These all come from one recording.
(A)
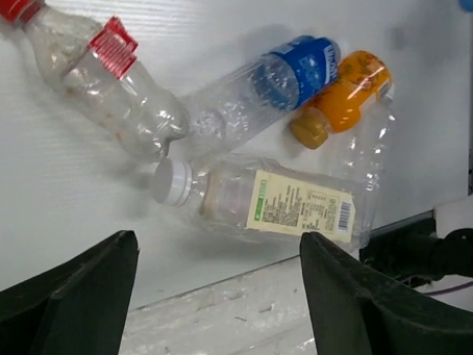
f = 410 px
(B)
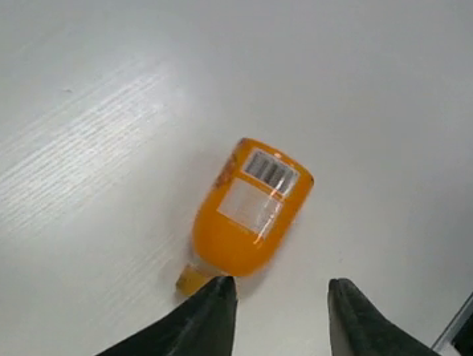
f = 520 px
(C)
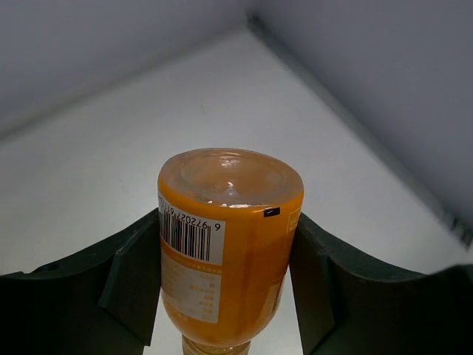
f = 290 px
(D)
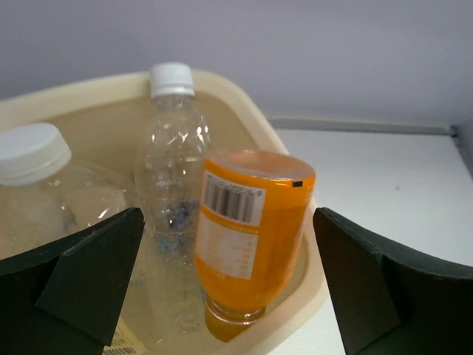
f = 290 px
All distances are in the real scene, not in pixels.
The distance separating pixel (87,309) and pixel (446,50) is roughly 64.5 centimeters.
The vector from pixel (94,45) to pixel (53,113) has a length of 26.9 centimeters.
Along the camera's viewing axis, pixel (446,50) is 50.4 centimeters out.
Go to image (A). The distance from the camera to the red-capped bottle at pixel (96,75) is 29.5 centimeters.
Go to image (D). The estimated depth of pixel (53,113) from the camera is 18.3 centimeters.
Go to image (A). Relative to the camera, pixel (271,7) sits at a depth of 44.8 centimeters.
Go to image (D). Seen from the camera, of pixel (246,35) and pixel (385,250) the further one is pixel (246,35).
